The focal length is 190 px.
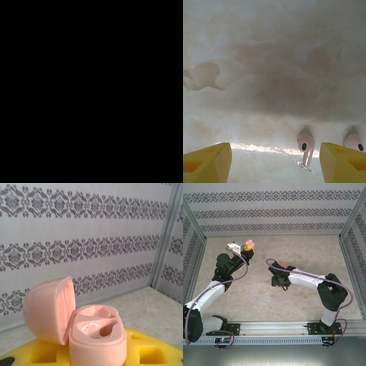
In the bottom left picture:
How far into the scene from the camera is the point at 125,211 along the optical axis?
64.2 cm

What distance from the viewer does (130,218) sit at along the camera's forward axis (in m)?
0.67

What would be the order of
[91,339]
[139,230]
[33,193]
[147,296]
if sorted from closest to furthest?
[91,339] < [33,193] < [139,230] < [147,296]

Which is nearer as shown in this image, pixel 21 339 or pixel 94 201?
pixel 21 339

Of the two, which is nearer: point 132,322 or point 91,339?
point 91,339

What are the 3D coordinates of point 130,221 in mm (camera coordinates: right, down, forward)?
(143, -194, 678)

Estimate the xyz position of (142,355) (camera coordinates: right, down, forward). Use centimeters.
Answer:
(1.9, 3.0, 7.0)

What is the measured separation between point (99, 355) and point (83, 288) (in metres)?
0.61

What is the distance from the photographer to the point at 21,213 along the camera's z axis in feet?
1.47

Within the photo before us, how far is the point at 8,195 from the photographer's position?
415 mm

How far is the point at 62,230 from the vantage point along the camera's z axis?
0.53 metres

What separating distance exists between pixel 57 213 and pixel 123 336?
484 mm

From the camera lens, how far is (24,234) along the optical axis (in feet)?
1.55

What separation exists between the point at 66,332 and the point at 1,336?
1.671 ft

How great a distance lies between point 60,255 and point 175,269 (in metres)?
0.54

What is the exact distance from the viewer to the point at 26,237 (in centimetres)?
47.6

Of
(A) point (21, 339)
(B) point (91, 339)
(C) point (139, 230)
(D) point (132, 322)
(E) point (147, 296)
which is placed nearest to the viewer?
(B) point (91, 339)

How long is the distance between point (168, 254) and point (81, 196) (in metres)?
0.51

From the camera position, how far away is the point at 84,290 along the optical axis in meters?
0.68

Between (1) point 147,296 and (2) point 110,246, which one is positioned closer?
(2) point 110,246

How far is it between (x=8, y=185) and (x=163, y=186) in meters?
0.57

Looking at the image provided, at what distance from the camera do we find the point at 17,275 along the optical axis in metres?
0.50

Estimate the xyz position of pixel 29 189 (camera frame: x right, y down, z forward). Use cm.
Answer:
(-14.4, -19.8, 43.6)
